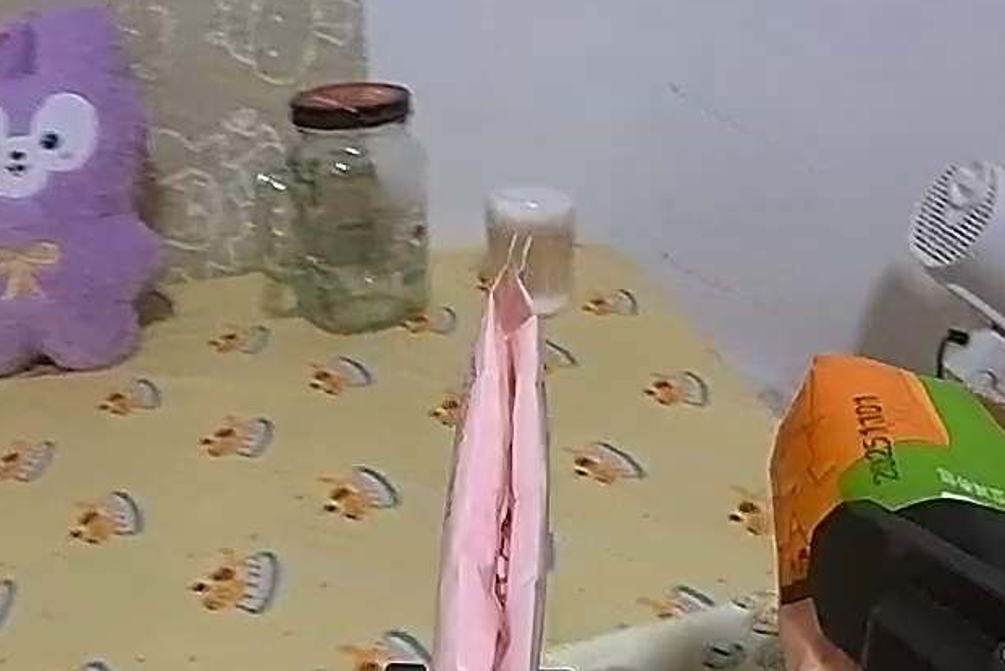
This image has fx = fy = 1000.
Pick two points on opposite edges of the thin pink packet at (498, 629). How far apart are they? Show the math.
Actual size ≈ 1.0 cm
Edge pixels: (436, 624), (541, 634)
Size in pixels = sqrt((541 - 436)^2 + (634 - 624)^2) = 105 px
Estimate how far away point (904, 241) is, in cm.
81.5
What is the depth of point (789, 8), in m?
0.680
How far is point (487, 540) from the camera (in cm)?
10.3
